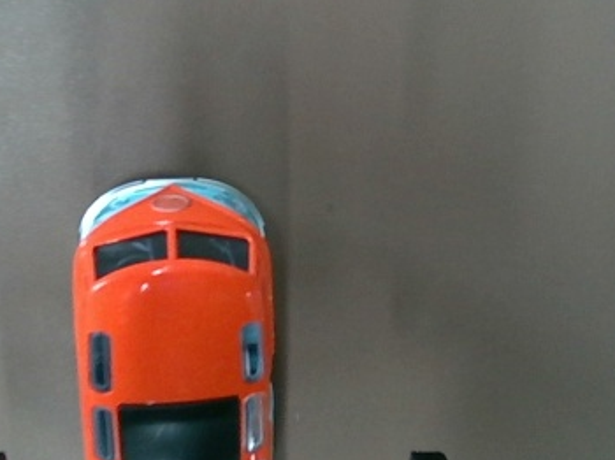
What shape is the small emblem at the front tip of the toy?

It's an oval.

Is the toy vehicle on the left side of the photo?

Yes, it's on the left.

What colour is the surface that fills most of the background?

The surface is a dull greyish brown.

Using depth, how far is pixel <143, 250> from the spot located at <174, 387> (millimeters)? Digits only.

32

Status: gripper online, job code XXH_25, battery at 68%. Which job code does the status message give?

The job code is XXH_25.

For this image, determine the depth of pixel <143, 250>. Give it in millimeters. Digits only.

155

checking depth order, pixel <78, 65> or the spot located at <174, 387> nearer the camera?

spot located at <174, 387>

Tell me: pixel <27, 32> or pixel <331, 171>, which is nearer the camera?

pixel <27, 32>

